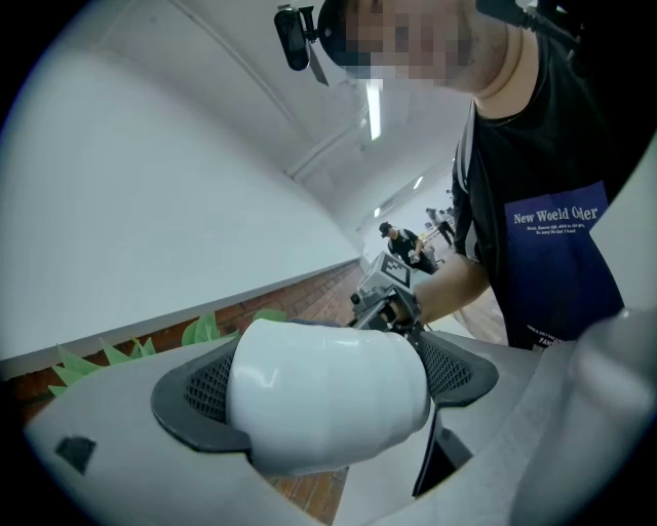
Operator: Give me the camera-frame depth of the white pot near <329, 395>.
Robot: 4.8 centimeters
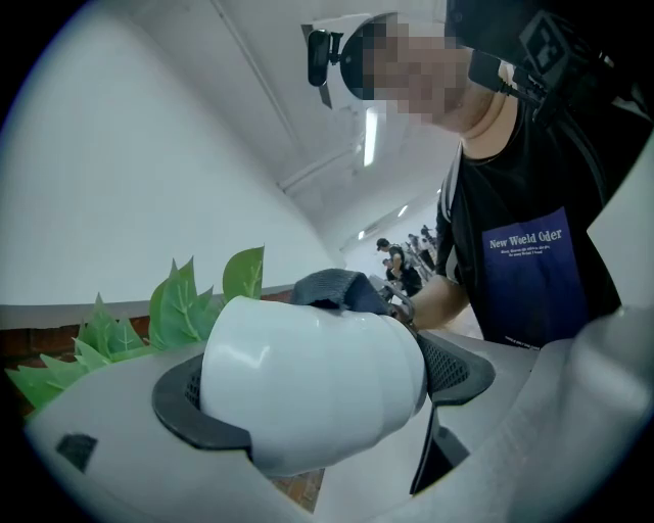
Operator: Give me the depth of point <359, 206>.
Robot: 347.8 centimeters
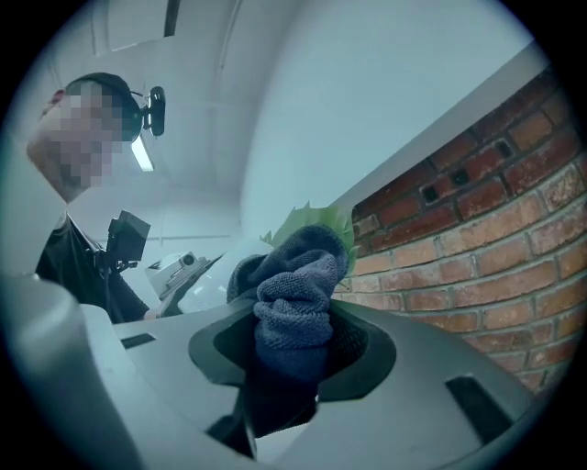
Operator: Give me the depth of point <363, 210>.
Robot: 40.8 centimeters
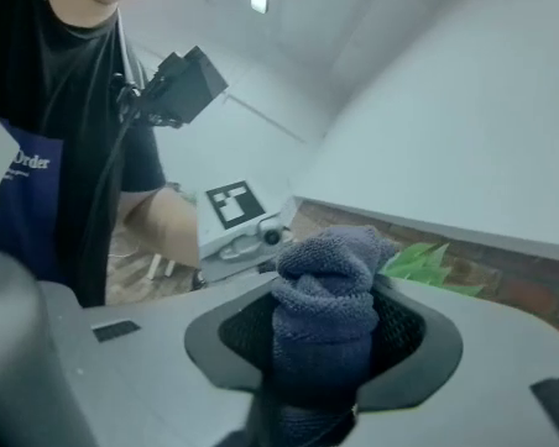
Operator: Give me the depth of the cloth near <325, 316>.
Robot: 7.4 centimeters
